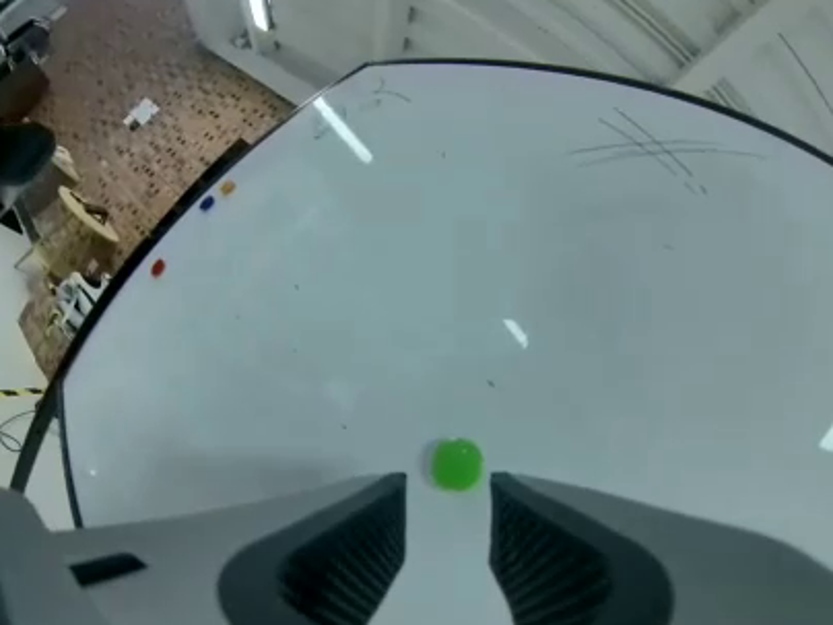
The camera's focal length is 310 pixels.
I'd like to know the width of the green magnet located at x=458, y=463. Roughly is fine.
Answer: 3 centimetres
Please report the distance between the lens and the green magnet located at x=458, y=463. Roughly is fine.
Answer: 17 centimetres
